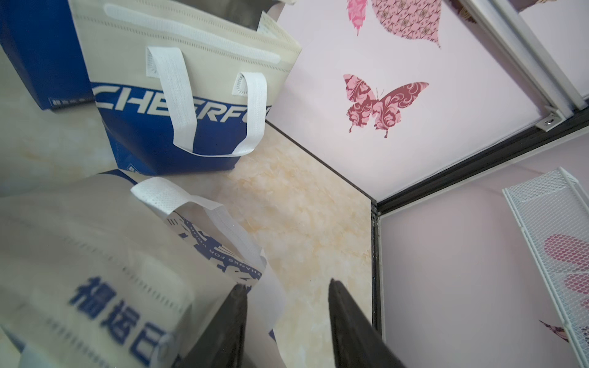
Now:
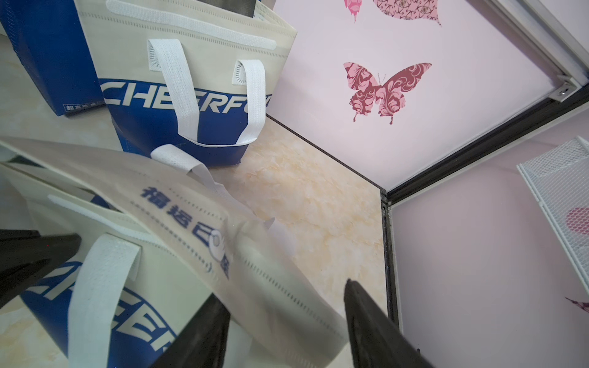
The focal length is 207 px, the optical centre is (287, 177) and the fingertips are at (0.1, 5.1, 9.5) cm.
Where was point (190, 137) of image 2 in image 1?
[185, 147]
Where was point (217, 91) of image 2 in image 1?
[216, 101]
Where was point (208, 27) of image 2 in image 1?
[211, 38]
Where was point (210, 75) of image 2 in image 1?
[210, 85]
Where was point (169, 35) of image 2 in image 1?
[170, 43]
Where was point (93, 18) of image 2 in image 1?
[88, 22]
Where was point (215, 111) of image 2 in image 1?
[212, 119]
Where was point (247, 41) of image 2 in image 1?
[250, 54]
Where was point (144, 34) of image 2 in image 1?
[144, 41]
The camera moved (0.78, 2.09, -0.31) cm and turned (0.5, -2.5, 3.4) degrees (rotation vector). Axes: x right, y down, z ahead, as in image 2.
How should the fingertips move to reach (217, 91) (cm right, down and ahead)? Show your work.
Same point in image 1: (216, 101)
Lens distortion: small, but non-square pixels can throw off triangulation
Depth by eye ≈ 26.3 cm
Right of the camera ≈ -8.9 cm
Down from the camera ≈ -10.1 cm
Offset = (right, down, depth) − fingertips = (-8.9, -10.1, 26.3) − (0.1, 5.1, 9.5) = (-9.0, -15.2, 16.8) cm
Between the fingers? no
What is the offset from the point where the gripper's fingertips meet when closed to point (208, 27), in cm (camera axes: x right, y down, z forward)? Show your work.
Same point in image 1: (211, 38)
Lens distortion: small
Corrected for the turn = (211, 38) rotated by (-0.5, 2.5, -3.4) degrees = (214, 47)
Shift in y = 47 − 27 = 20 px
Pixels from centre = 47 − 177 = -130 px
Depth = (focal length × move down − pixels from centre × move ahead) ÷ shift = (207 × 2.09 − (-130) × (-0.31)) ÷ 20 = (432.63 − 40.3) ÷ 20 = 392.33 ÷ 20 = 19.6 cm
Right of the camera ≈ -7.5 cm
Down from the camera ≈ -13.2 cm
Offset = (right, down, depth) − fingertips = (-7.5, -13.2, 19.6) − (0.1, 5.1, 9.5) = (-7.6, -18.3, 10.1) cm
Between the fingers? no
